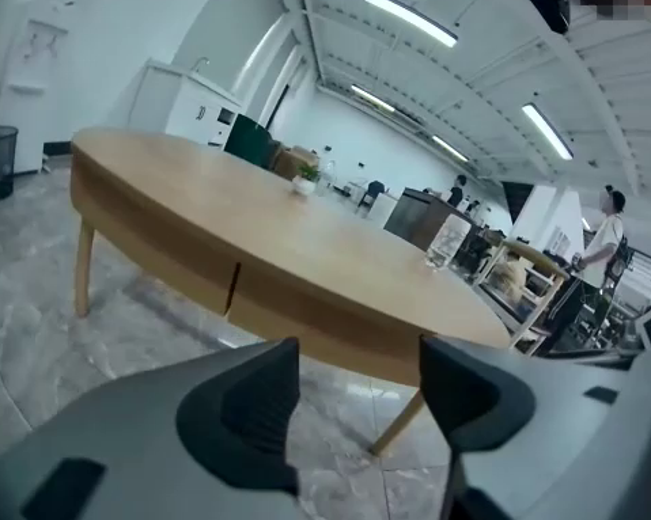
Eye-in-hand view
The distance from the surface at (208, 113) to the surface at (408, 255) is 2152 mm.
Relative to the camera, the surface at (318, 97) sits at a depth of 4512 mm.
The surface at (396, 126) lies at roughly 4329 mm from the camera.
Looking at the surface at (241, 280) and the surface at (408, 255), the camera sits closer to the surface at (241, 280).
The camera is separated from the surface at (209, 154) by 535 mm.
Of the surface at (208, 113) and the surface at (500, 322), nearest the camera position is the surface at (500, 322).
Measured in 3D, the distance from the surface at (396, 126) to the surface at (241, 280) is 5613 mm.
